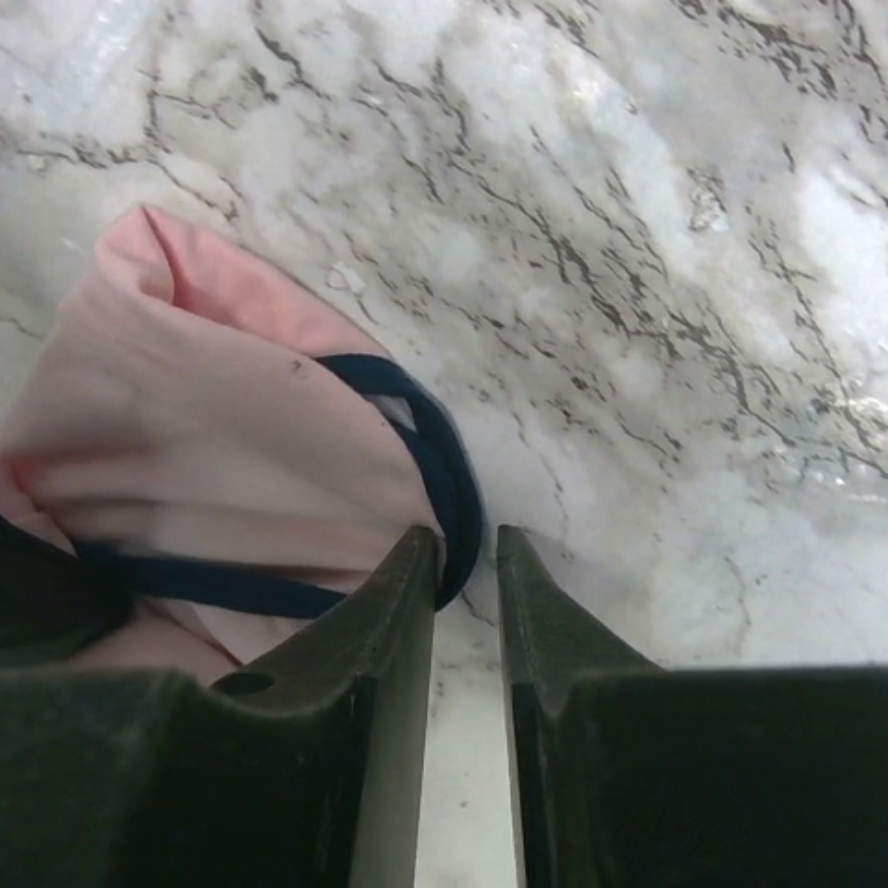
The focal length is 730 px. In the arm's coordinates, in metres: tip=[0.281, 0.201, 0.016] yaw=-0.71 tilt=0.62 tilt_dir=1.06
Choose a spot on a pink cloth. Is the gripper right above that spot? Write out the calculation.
Pink cloth: at (174, 426)
Spot straight below the gripper: (470, 541)
Gap right in the picture ~ -0.058 m
Gap up in the picture ~ 0.025 m
Picture right, in the arm's axes = (cos(yaw), sin(yaw)) = (cos(-0.71), sin(-0.71)) = (0.758, -0.652)
Picture up, in the arm's axes = (-sin(yaw), cos(yaw)) = (0.652, 0.758)
Move = gap right * picture right + gap up * picture up = -0.058 * (0.758, -0.652) + 0.025 * (0.652, 0.758) = (-0.028, 0.057) m
New position = tip + move = (0.281, 0.201) + (-0.028, 0.057) = (0.253, 0.258) m
Length of the move = sqrt((-0.028)**2 + 0.057**2) = 0.064 m
Lined up (within 0.02 m)? 0.064 >= 0.02, so no
